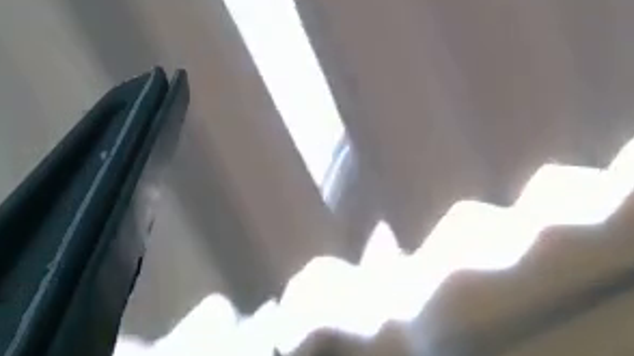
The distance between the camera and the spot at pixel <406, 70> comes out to 991 mm.
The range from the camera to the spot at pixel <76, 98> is 942 mm.
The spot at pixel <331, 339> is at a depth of 1116 mm.
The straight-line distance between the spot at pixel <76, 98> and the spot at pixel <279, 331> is 490 mm.
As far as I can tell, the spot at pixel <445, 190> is 1104 mm from the camera.
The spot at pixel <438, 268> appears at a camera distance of 1136 mm.
